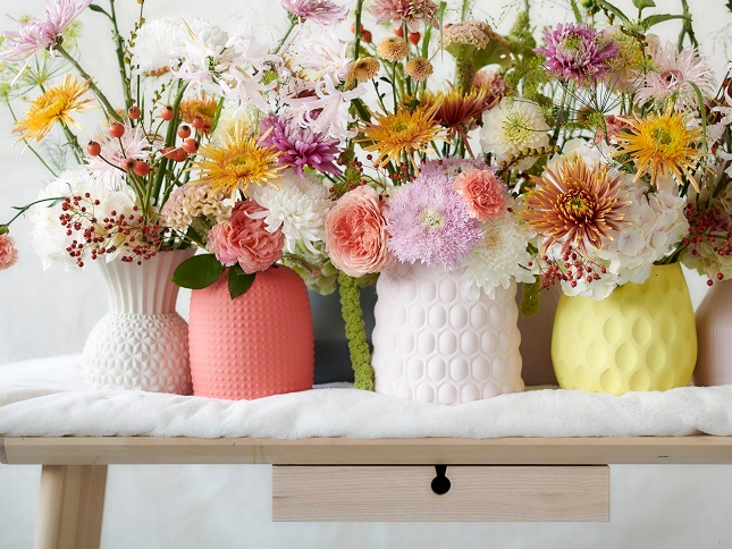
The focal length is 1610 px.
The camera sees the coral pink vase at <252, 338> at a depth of 1.80 m.
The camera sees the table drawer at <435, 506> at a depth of 1.74 m.
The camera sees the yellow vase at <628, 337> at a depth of 1.78 m.
